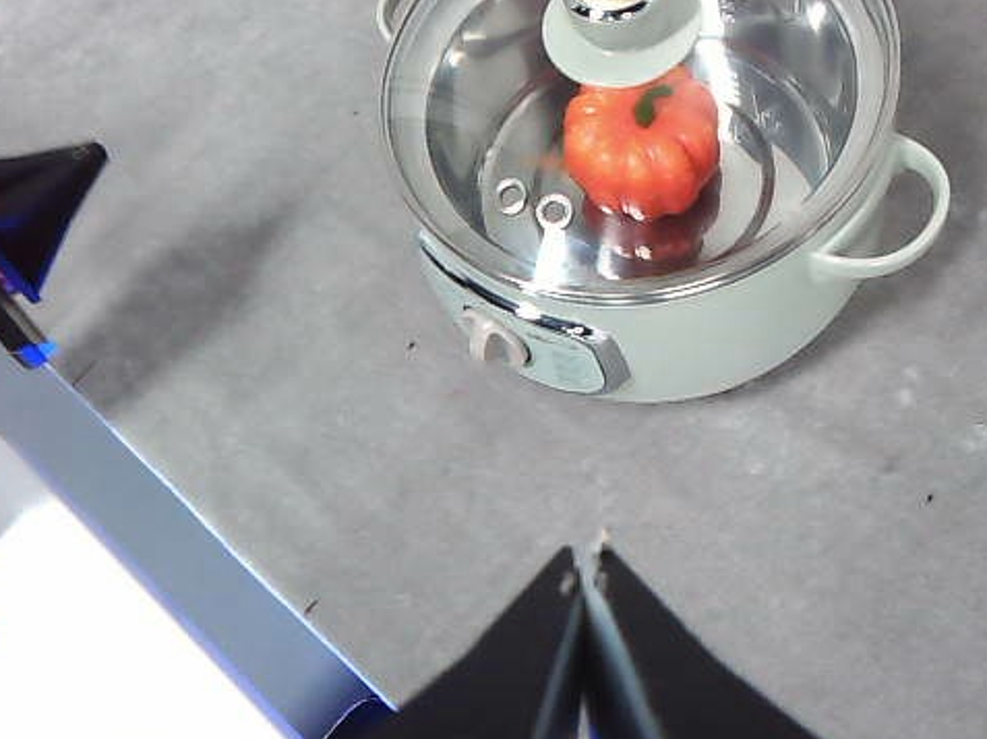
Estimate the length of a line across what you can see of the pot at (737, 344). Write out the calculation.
True size: about 22.6 cm
Edge pixels: (412, 214), (899, 58)
Apparent size = sqrt((899 - 412)^2 + (214 - 58)^2) = 511 px
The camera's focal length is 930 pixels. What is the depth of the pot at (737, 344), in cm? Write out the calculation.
Distance from the camera = focal length * true size / apparent size = 930 * 22.6 / 511 = 41.1 cm
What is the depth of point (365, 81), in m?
0.635
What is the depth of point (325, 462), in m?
0.534
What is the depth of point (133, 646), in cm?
50.3
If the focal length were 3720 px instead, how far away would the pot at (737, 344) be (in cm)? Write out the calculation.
Distance from the camera = focal length * true size / apparent size = 3720 * 22.6 / 511 = 164.5 cm
